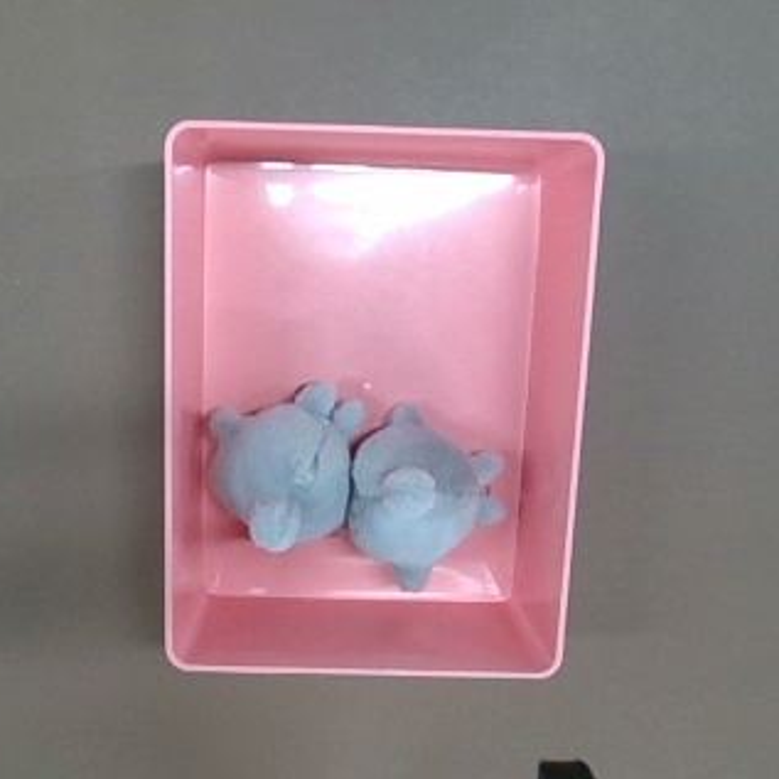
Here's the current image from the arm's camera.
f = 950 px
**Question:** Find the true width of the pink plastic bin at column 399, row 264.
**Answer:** around 25 cm

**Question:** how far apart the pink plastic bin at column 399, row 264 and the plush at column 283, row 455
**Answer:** around 15 cm

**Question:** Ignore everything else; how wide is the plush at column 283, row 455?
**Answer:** around 9 cm

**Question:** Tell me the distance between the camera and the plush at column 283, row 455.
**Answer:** around 59 cm

